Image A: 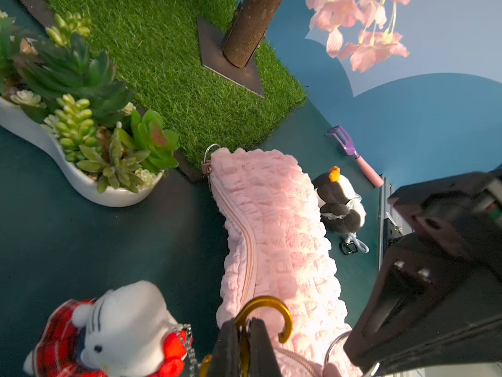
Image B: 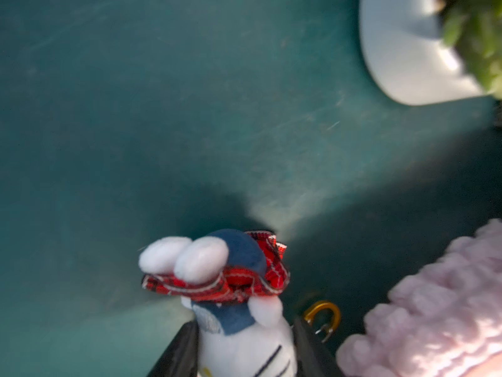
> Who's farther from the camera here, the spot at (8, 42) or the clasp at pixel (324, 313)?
The clasp at pixel (324, 313) is more distant.
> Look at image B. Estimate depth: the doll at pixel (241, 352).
That's 7.4 cm.
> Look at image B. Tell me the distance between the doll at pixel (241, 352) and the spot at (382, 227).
Around 10.6 cm, point to point.
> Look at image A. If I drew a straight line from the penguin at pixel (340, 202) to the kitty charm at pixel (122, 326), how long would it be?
Estimated: 30.9 cm.
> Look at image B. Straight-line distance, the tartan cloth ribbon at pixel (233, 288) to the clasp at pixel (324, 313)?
Roughly 8.0 cm.
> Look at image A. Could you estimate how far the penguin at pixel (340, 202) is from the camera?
33.1 cm.
